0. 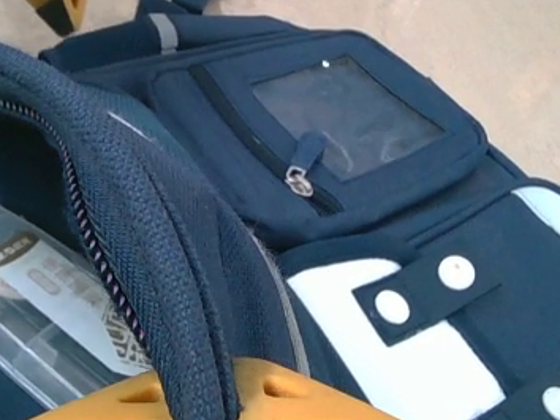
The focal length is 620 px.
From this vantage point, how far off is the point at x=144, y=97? 299 mm
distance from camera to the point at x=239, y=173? 278 mm
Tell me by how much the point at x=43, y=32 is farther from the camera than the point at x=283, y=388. 322 mm
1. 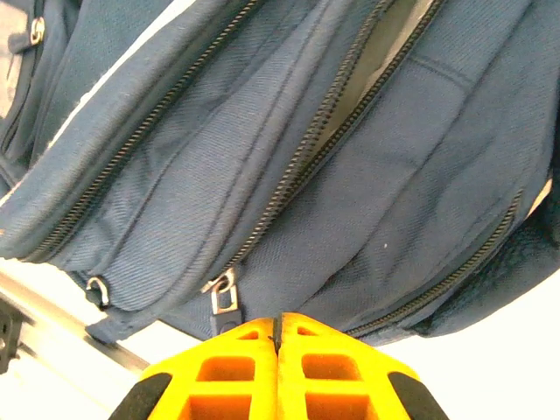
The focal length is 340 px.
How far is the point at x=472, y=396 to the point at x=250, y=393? 187 mm
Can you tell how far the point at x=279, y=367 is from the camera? 65 mm
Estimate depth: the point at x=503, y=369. 183 mm
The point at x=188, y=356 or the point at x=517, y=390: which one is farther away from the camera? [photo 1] The point at x=517, y=390
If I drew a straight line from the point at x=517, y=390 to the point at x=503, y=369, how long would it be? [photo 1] 12 mm
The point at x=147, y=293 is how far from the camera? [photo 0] 75 mm
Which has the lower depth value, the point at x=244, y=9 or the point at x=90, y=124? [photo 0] The point at x=90, y=124
